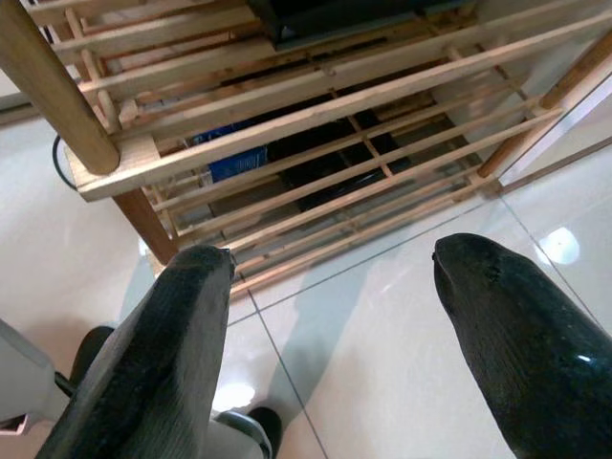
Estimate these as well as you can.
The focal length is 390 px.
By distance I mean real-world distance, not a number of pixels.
**Find the distance between point (281,314) and point (312,334). Roughly is fine. Tell me briefly.**
Best guess: 6 centimeters.

**distance from camera to point (178,121)? Roughly is fine. Tell me briefly.**
Looks like 26 centimeters.

**As seen in the photo, which lies farther from the camera: point (372,223) or point (194,264)? Tell me briefly.**
Point (372,223) lies farther out.

**Point (281,314) or point (564,88), which one's closer? Tell me briefly.**
point (564,88)

